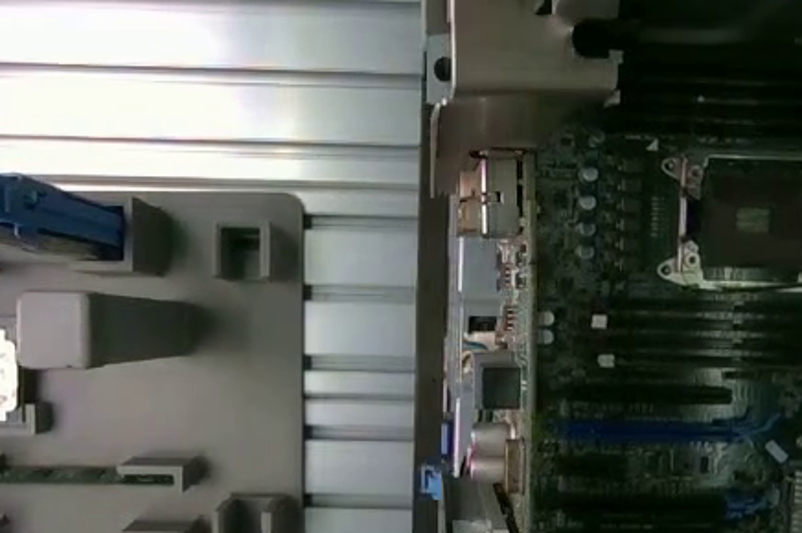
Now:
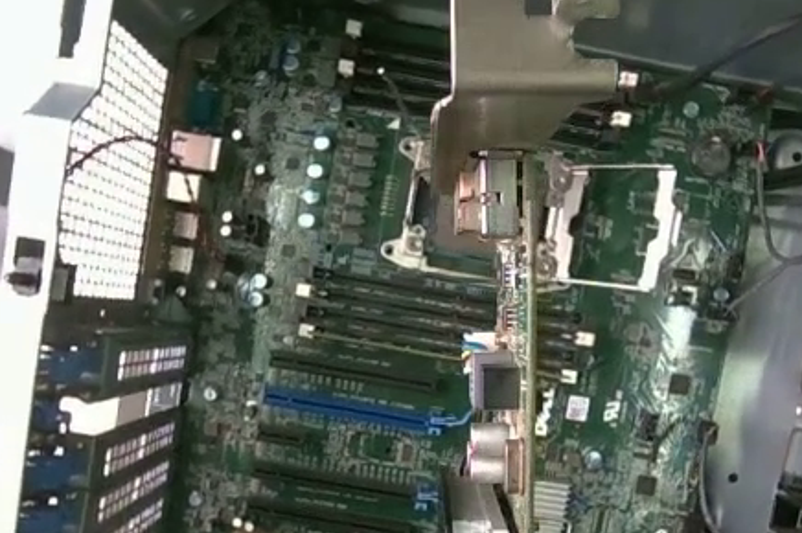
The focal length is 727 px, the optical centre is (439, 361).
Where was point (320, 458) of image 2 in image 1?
[621, 483]
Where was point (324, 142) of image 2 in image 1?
[593, 173]
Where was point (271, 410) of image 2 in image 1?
[568, 443]
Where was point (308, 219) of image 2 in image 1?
[587, 251]
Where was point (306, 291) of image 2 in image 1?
[602, 322]
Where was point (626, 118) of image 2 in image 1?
out of view
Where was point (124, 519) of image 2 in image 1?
out of view
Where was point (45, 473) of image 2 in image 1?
out of view
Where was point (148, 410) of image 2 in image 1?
hidden
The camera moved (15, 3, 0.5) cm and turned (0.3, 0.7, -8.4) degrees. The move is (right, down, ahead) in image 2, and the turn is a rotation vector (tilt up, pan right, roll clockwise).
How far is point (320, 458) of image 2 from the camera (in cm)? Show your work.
Same point in image 1: (621, 483)
Lens distortion: small
With the camera's turn undone = (621, 483) rotated by (-0.3, -0.7, 8.4) degrees = (592, 511)
Parallax in x = 592 - 320 = 272 px
Pixels from centre = 592 - 439 = 153 px
Depth = (focal length × move right - pixels from centre × move ahead) / parallax = (727 × 15 - 153 × 0.5) / 272 = (10905 - 76.5) / 272 = 10828.5 / 272 = 39.8 cm
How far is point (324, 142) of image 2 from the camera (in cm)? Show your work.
Same point in image 1: (593, 173)
Lens distortion: small
With the camera's turn undone = (593, 173) rotated by (-0.3, -0.7, 8.4) degrees = (609, 201)
Parallax in x = 609 - 324 = 285 px
Pixels from centre = 609 - 439 = 170 px
Depth = (focal length × move right - pixels from centre × move ahead) / parallax = (727 × 15 - 170 × 0.5) / 285 = (10905 - 85) / 285 = 10820 / 285 = 38.0 cm
